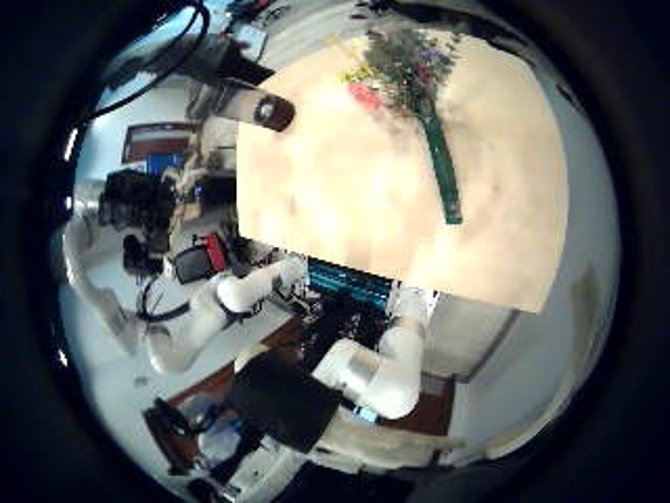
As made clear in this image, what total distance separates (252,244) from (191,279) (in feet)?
3.125

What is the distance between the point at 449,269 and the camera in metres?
0.314

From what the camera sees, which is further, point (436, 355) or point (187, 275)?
point (187, 275)

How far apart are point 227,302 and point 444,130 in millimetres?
701

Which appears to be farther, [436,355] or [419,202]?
[436,355]

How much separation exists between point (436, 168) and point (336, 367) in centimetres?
40.0

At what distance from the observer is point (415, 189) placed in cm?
31.6

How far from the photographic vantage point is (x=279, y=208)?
564 millimetres

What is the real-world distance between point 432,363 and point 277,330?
1.666 metres

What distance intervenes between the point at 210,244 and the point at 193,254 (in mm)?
326

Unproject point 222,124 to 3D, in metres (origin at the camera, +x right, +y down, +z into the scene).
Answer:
(-1.736, -1.988, 1.788)

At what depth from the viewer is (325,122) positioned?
38.0 cm

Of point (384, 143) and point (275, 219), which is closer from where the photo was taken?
point (384, 143)

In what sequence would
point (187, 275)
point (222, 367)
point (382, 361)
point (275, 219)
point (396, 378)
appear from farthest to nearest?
1. point (187, 275)
2. point (222, 367)
3. point (275, 219)
4. point (382, 361)
5. point (396, 378)

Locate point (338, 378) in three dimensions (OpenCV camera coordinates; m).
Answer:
(0.011, 0.199, 0.197)

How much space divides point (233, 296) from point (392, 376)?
16.59 inches

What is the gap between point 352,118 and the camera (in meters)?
0.338

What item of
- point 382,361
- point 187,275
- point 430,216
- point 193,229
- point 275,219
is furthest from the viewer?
point 193,229

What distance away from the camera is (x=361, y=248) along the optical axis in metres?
0.428

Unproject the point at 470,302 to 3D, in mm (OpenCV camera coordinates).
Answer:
(971, 383, 832)

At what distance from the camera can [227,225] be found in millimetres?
2175

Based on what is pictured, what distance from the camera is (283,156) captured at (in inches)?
19.36

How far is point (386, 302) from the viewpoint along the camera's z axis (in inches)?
18.55
